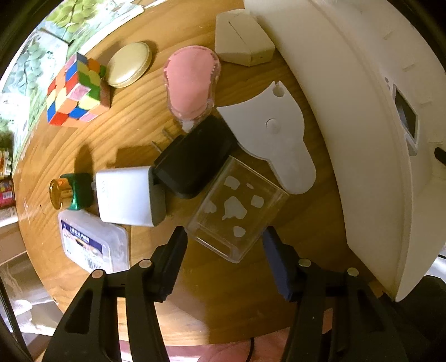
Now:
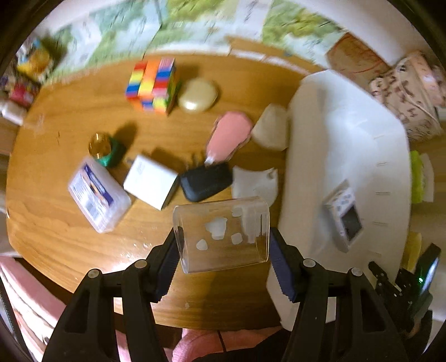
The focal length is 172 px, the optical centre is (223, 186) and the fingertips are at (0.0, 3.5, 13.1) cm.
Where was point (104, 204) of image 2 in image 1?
[97, 253]
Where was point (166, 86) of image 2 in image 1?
[78, 80]
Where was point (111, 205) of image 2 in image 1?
[102, 251]
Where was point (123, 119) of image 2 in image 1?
[74, 146]
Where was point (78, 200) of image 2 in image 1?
[78, 261]
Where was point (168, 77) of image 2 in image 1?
[76, 72]
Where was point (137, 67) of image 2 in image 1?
[50, 90]
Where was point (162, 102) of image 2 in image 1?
[89, 98]
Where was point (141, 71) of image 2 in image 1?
[53, 90]
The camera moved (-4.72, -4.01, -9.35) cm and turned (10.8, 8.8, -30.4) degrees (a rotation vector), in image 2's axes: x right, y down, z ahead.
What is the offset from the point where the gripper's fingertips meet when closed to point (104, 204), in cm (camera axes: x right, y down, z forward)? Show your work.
In image 1: (97, 253)
Lens distortion: too large to triangulate
Depth by eye ≈ 17.2 cm
Right of the camera ≈ -14.4 cm
Down from the camera ≈ 2.2 cm
Offset = (right, down, depth) - fingertips = (-14.4, 2.2, 17.2) - (0.0, 3.5, 13.1) = (-14.4, -1.3, 4.1) cm
Would the fingertips close on that exact spot? no
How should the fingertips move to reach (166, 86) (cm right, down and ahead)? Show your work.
In image 1: (78, 80)
Lens distortion: too large to triangulate
Depth by eye ≈ 16.7 cm
Right of the camera ≈ -6.5 cm
Down from the camera ≈ -11.5 cm
Offset = (right, down, depth) - fingertips = (-6.5, -11.5, 16.7) - (0.0, 3.5, 13.1) = (-6.5, -15.0, 3.6) cm
Would the fingertips close on that exact spot? no
